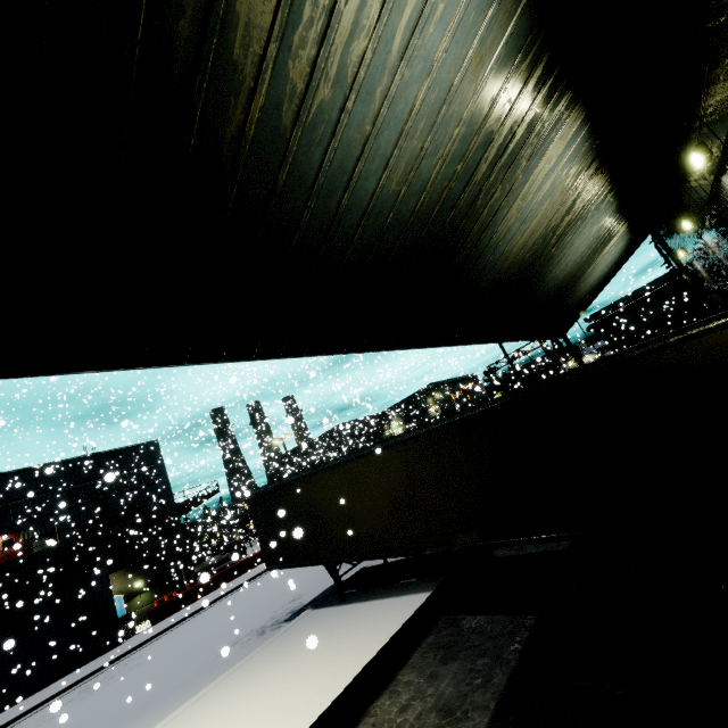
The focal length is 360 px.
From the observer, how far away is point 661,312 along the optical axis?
54.3 meters

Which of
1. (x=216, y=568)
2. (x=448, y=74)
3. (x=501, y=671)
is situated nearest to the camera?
(x=448, y=74)

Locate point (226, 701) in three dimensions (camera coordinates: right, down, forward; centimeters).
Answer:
(-300, 738, 796)

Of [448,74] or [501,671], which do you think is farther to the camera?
[501,671]

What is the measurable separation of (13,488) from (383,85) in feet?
131

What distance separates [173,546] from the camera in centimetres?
3353

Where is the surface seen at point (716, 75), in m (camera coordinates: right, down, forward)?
(4.31, -3.53, 4.45)

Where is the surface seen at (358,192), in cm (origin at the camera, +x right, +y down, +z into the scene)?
(-6, -215, 458)

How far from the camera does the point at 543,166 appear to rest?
7102mm

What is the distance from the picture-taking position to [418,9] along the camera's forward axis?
142 inches

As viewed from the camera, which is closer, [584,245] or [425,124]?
[425,124]

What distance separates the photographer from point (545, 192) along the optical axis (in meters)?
7.87

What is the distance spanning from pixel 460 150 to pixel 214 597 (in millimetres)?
28801

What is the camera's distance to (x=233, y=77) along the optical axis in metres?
2.99

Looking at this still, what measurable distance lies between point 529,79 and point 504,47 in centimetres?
92

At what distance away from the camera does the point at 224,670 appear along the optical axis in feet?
35.2

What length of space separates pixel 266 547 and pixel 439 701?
8670 millimetres

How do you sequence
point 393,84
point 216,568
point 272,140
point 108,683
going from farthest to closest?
1. point 216,568
2. point 108,683
3. point 393,84
4. point 272,140

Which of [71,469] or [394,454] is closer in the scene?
[394,454]

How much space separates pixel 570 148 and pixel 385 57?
5518mm

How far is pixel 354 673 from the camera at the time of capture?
6633mm

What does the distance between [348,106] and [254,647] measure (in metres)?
14.4

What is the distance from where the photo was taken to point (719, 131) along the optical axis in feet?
17.4
